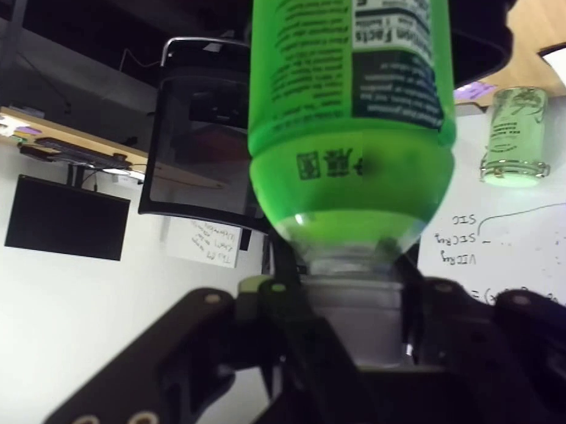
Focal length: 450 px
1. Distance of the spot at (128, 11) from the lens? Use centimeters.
I'd estimate 230.9 centimeters.
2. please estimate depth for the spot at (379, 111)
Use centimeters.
13.0 centimeters from the camera.
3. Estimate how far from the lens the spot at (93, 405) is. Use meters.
That's 0.081 meters.
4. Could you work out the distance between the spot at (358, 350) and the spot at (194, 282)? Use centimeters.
Around 324.3 centimeters.
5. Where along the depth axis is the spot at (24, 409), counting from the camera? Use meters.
Maybe 2.464 meters.
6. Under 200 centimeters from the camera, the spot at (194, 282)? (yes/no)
No.
